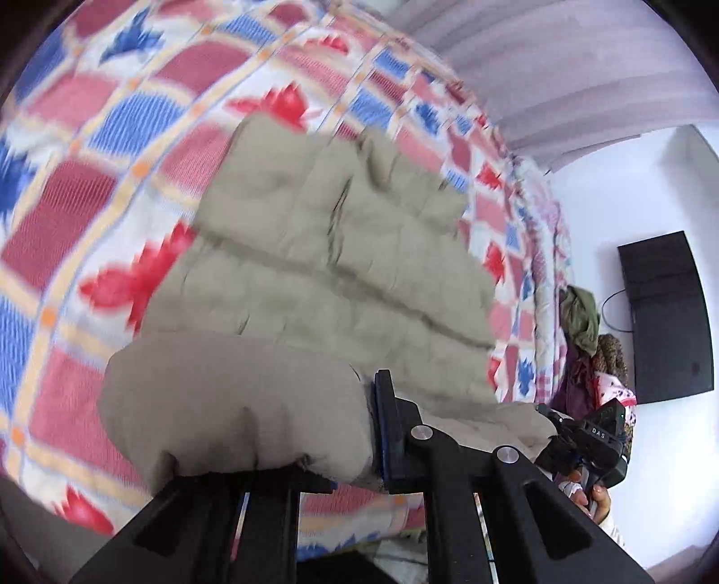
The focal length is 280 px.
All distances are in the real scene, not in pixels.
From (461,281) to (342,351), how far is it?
0.935ft

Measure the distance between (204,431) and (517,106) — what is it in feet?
4.464

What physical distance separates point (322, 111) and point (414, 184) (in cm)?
20.8

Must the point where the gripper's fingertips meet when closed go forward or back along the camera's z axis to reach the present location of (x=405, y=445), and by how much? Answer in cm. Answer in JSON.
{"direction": "back", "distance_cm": 5.4}

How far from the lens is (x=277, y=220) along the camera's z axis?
0.279 m

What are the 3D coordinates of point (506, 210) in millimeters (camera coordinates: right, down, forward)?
(478, -318, 791)

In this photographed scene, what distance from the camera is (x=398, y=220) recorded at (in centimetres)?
40.1

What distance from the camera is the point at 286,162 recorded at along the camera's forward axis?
0.283 metres

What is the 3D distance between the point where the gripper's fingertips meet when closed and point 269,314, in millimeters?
156

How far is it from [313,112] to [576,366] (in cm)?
97.9

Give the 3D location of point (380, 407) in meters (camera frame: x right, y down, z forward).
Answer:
(0.006, 0.034, 0.090)

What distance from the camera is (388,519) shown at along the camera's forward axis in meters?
0.296

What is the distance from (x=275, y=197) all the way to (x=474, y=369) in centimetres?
43.6

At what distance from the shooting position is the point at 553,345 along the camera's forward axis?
74.9 cm

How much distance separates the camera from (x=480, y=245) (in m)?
0.638

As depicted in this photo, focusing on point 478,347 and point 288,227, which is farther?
point 478,347

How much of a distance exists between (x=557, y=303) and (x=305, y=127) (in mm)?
935

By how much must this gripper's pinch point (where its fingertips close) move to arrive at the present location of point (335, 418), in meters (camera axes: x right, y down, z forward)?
(-0.008, 0.000, -0.048)

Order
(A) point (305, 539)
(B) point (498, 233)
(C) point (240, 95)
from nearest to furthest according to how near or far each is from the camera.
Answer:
(A) point (305, 539), (C) point (240, 95), (B) point (498, 233)

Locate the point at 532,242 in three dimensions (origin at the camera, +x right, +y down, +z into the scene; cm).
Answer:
(66.0, -24.9, 91.0)

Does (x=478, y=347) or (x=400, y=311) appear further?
(x=478, y=347)

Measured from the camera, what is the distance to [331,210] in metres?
0.324

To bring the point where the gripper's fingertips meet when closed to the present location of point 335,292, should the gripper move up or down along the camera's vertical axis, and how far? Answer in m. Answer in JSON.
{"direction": "up", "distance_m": 0.052}

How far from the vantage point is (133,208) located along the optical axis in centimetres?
19.3

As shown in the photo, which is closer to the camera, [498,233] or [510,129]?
[498,233]

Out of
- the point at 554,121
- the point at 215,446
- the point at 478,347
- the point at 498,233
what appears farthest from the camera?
the point at 554,121

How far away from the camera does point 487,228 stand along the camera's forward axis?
0.667 metres
